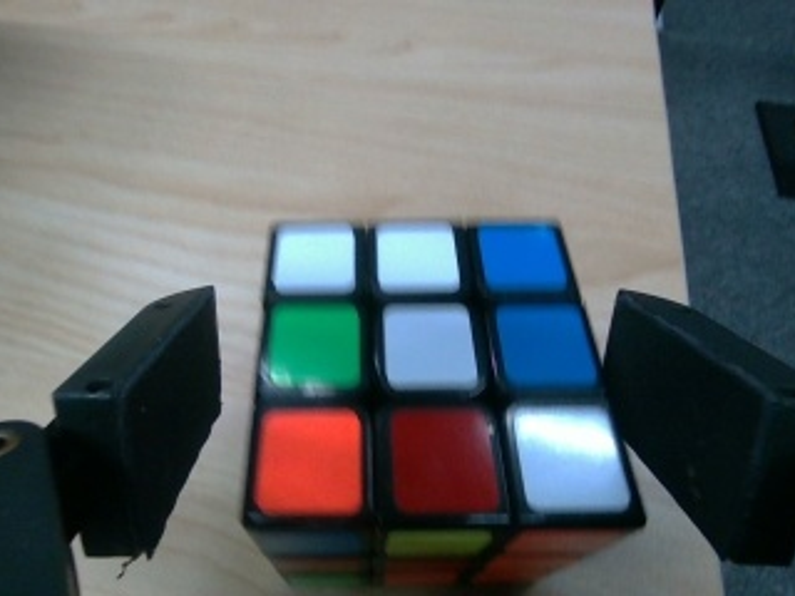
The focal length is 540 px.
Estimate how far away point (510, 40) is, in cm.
24.3
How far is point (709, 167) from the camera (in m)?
1.123
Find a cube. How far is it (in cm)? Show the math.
Location: (428, 373)
Opposite edges: (257, 403), (604, 403)
Size in the image = 604 - 257 = 347 px
True size ≈ 5.3 cm
Depth = focal length * true size / size in the image = 540 * 5.3 / 347 = 8.2 cm
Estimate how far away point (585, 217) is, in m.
0.180
